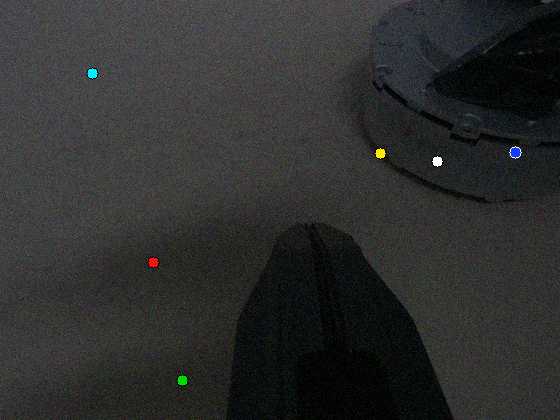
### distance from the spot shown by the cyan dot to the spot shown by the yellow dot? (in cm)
14

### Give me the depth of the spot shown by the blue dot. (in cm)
11

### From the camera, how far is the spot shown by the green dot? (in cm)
9

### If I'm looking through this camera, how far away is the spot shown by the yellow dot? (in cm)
14

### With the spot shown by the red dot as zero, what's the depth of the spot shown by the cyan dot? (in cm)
6

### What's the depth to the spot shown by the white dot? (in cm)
12

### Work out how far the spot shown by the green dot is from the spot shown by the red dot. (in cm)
4

